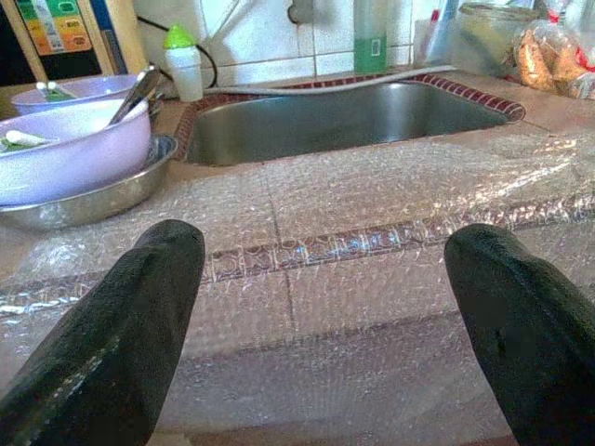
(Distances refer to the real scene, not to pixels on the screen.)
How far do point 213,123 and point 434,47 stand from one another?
1.354ft

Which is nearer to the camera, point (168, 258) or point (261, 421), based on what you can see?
point (168, 258)

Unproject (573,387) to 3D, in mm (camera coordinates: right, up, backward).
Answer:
(42, -25, -56)

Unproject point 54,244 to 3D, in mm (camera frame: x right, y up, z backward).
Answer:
(-173, -16, -263)

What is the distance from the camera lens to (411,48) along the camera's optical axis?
0.727m

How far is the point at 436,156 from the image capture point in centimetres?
32.8

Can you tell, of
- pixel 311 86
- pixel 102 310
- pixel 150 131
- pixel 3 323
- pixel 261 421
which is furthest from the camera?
pixel 311 86

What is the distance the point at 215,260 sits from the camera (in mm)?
234

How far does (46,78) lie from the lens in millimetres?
505

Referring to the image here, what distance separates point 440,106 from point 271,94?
0.916 feet

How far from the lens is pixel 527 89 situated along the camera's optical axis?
507 mm

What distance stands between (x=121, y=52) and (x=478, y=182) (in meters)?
0.486

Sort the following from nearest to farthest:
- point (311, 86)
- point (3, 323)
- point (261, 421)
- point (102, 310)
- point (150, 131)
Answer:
point (102, 310) → point (3, 323) → point (150, 131) → point (261, 421) → point (311, 86)

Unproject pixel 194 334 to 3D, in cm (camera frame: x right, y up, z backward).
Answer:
(-6.8, -7.4, -24.5)

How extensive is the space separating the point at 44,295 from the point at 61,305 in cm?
1.2

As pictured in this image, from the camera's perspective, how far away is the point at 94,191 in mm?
260

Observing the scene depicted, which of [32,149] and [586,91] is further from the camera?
[586,91]

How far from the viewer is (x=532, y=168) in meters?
0.293

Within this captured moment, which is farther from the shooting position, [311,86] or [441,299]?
[311,86]

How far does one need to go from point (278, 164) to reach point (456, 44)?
1.510 feet

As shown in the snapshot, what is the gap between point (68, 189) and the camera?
256 mm

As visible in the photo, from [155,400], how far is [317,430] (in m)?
0.404

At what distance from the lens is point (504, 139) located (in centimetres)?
35.1
